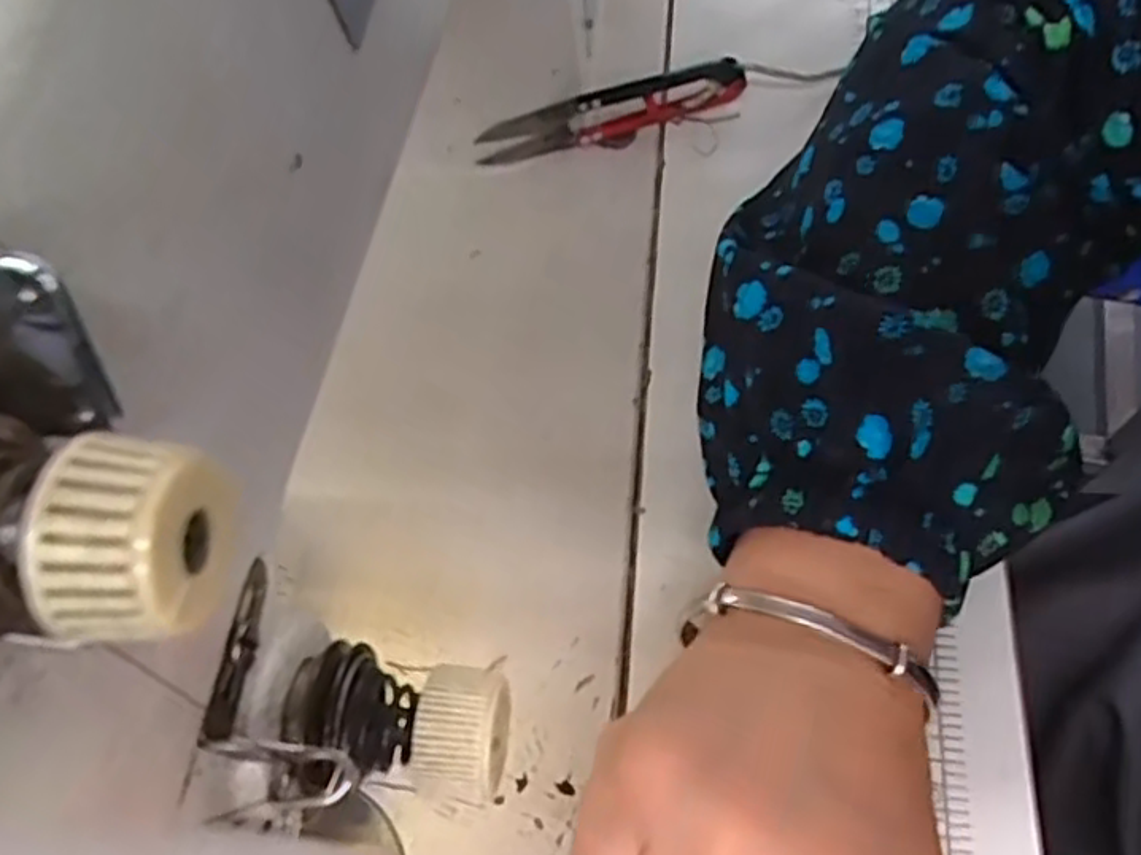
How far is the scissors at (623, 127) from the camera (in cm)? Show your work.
Edges: (474, 143), (746, 72)
Physical size across the line of sight ≈ 10.5 cm
Size in pixels = sqrt((746 - 474)^2 + (143 - 72)^2) = 281 px
Focal length ≈ 900 px
Depth = focal length * physical size / size in pixels = 900 * 10.5 / 281 = 33.6 cm
